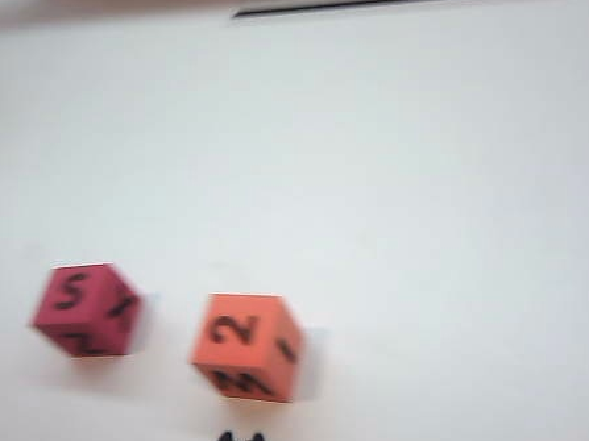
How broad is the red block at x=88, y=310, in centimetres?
6.8
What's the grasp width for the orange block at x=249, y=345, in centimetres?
7.0
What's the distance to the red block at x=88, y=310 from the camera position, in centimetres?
41.9
